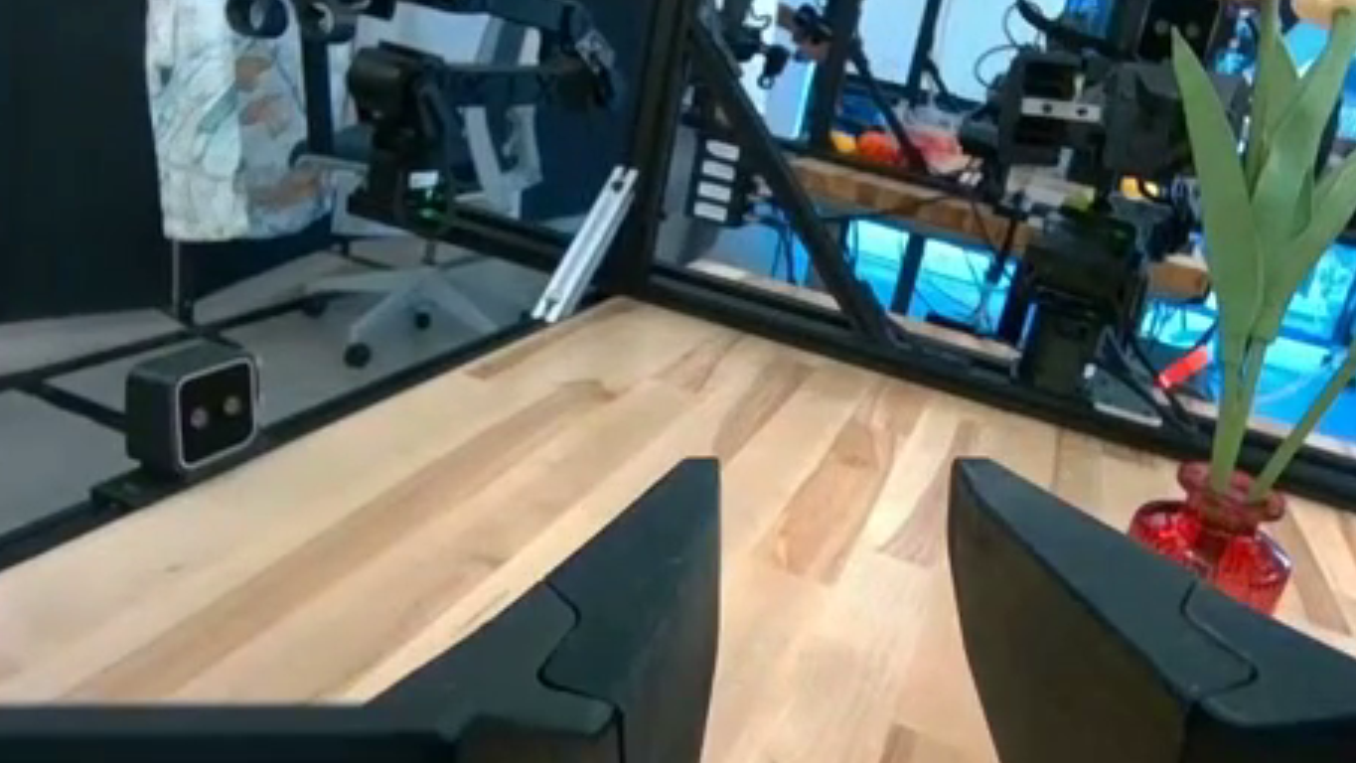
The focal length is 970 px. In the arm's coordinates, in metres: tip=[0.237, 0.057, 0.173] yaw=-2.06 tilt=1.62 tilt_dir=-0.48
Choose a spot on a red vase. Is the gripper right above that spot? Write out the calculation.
Red vase: pixel (1205, 532)
Going straight down, the gripper lands: below the image
Gap right in the image ≈ 0.154 m
Gap up in the image ≈ 0.186 m
Image right, in the arm's axes = (cos(yaw), sin(yaw)) = (cos(-2.06), sin(-2.06)) = (-0.470, -0.883)
Image up, in the arm's axes = (-sin(yaw), cos(yaw)) = (0.883, -0.470)
Move = gap right × image right + gap up × image up = 0.154 × (-0.470, -0.883) + 0.186 × (0.883, -0.470) = (0.092, -0.223) m
Goal = tip + move = (0.237, 0.057) + (0.092, -0.223) = (0.329, -0.166) m
Distance to move = √(0.092² + (-0.223)²) = 0.241 m
Lined up (within 0.02 m)? 0.241 ≥ 0.02, so no
